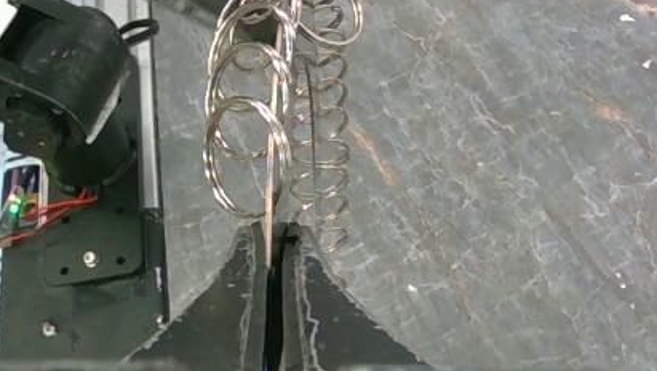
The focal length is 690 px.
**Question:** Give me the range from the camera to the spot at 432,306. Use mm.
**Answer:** approximately 449 mm

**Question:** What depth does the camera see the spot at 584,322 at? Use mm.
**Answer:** approximately 438 mm

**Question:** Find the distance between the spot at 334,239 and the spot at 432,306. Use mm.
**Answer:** approximately 78 mm

